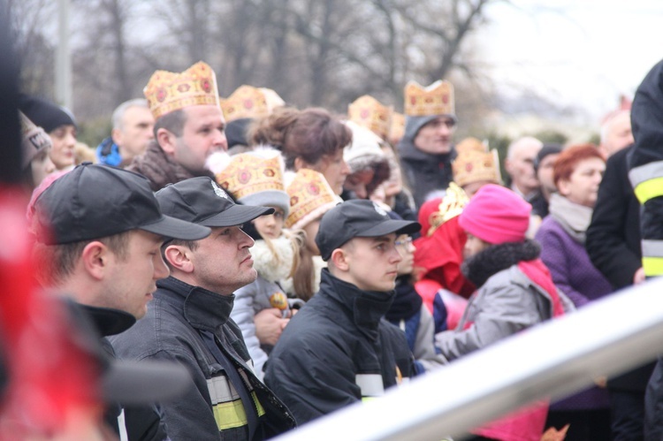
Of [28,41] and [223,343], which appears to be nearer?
[28,41]

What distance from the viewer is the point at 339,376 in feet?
25.0

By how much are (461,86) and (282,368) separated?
39510mm

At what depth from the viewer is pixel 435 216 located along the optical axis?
12211 millimetres

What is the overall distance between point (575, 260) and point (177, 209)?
5.91 meters

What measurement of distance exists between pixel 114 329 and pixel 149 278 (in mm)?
648

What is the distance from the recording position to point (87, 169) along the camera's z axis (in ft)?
16.3

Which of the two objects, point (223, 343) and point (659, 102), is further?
point (659, 102)

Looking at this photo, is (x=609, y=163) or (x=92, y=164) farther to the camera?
(x=609, y=163)

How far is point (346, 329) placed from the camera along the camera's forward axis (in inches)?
316

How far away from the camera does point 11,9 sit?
5.85 ft

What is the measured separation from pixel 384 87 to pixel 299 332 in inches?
1486

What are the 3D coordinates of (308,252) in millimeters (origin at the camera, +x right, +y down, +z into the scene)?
(-124, 168, 10062)

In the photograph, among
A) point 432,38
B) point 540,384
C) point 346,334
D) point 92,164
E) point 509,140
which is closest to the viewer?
point 540,384

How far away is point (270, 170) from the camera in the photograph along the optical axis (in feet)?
31.2

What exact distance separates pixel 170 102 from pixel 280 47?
36.7 meters

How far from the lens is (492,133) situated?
33.0 meters

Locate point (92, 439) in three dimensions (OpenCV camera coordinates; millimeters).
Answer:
(-235, 216, 1875)

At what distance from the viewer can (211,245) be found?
264 inches

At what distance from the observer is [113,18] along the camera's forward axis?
42469mm

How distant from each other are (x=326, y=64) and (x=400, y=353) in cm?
3834

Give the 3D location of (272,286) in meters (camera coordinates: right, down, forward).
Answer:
(-0.28, 0.32, 9.07)

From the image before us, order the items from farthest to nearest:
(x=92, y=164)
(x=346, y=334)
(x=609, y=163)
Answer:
(x=609, y=163), (x=346, y=334), (x=92, y=164)
